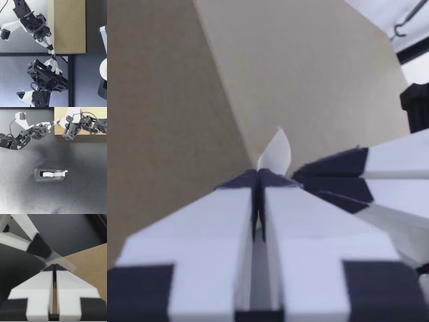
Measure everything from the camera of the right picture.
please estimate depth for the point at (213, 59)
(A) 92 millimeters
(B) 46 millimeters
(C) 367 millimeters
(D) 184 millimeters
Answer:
(D)
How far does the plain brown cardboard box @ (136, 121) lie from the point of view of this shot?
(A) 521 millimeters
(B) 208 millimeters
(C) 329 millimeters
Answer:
(B)
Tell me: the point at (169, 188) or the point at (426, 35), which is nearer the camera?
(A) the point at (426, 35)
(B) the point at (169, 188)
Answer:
(B)
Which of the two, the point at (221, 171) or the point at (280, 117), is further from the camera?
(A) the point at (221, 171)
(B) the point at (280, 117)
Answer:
(B)
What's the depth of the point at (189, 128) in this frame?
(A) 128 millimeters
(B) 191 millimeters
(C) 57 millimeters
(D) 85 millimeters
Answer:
(B)
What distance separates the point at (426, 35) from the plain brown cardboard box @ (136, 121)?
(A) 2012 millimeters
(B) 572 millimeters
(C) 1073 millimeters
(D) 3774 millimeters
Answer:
(B)
